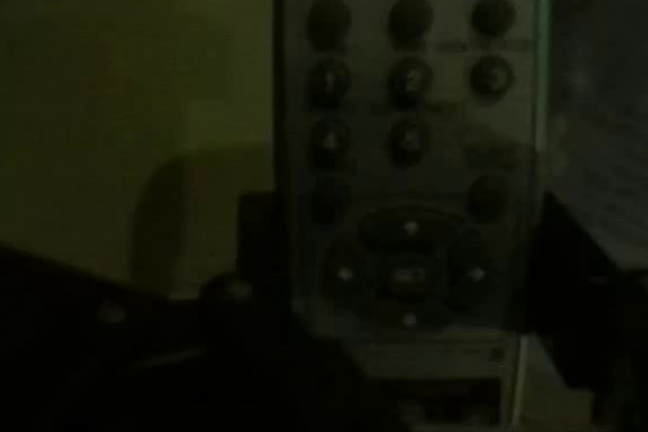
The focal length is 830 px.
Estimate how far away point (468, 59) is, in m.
0.14
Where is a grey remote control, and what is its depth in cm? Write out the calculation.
Location: (412, 13)
Edge pixels: (275, 118), (543, 118)
Apparent span = 543 - 275 = 268 px
Actual span ≈ 4.5 cm
Distance from the camera = focal length × actual span / apparent span = 830 × 4.5 / 268 = 13.9 cm
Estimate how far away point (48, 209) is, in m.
0.23
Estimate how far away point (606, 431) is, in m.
0.10
